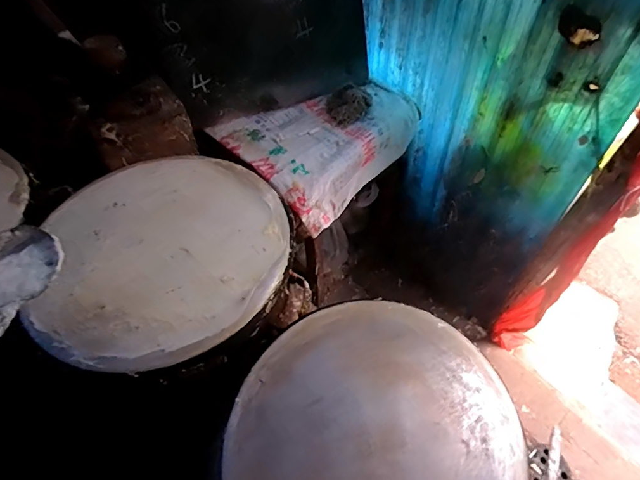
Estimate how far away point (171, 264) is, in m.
0.589
